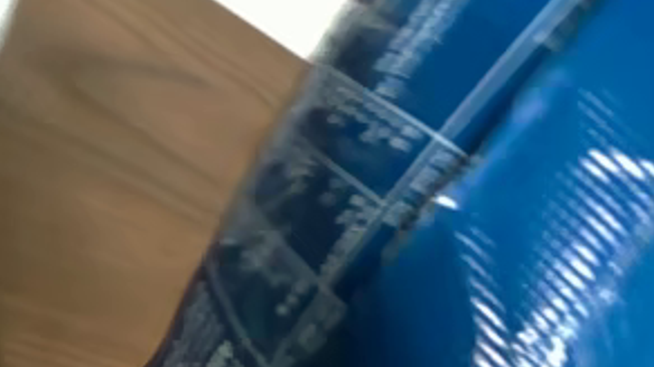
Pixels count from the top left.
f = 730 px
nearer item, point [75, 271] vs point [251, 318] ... Point [251, 318].
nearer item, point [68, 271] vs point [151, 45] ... Point [68, 271].
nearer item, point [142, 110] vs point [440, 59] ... Point [440, 59].
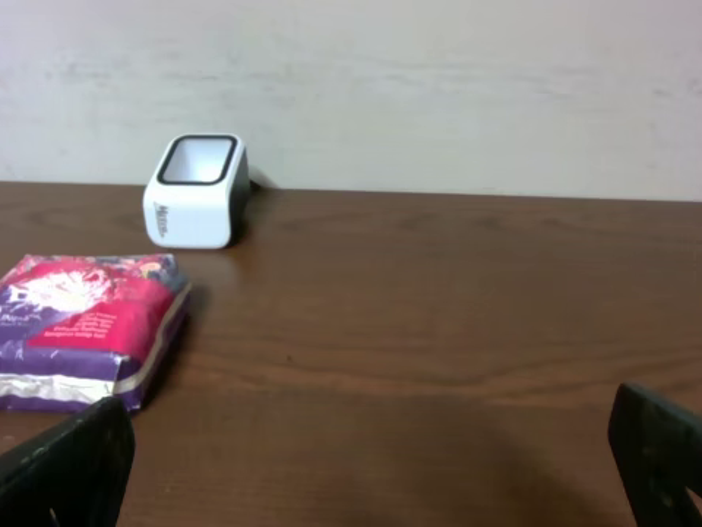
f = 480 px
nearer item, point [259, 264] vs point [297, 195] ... Point [259, 264].
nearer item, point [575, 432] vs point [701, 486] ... Point [701, 486].
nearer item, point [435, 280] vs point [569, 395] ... Point [569, 395].
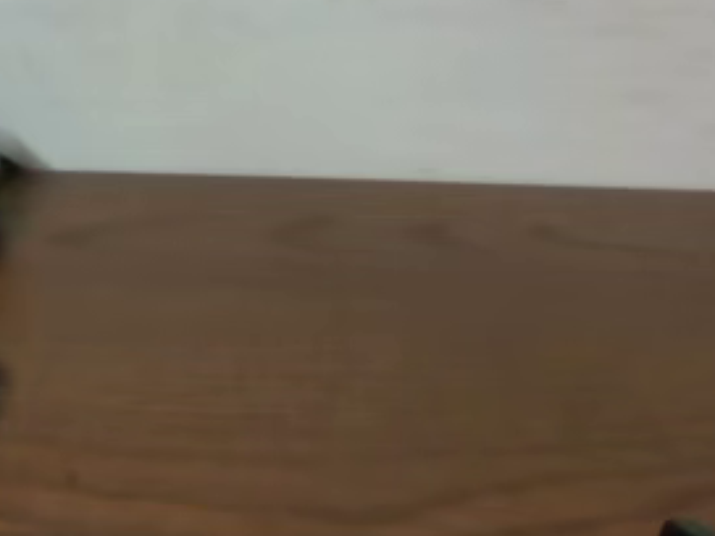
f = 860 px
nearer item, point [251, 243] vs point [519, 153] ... Point [251, 243].
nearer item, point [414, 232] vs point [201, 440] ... Point [201, 440].
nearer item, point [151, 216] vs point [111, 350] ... Point [111, 350].
